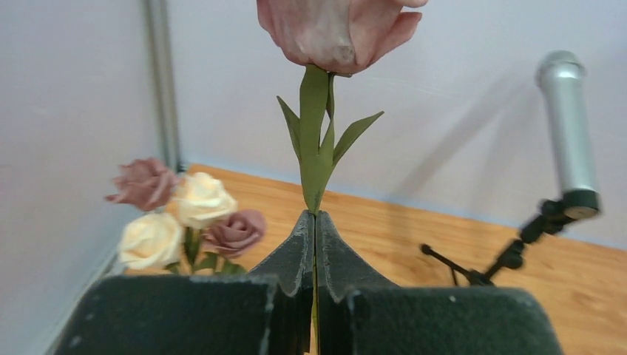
From where this photo was taken, how far away is pixel (477,150)?

22.3 inches

Between pixel (95,92) and pixel (189,250), which is further from where the shot was taken?

pixel (95,92)

Looking at this photo, would you say pixel (371,188) is nearer to the camera than pixel (210,261)? Yes or no?

no

What's the range from the camera to pixel (143,31)?

18.0 inches

From the camera, how far is pixel (597,195)?

12.4 inches

What is the true 3D distance from pixel (210,261) to pixel (189,250)?

0.8 inches

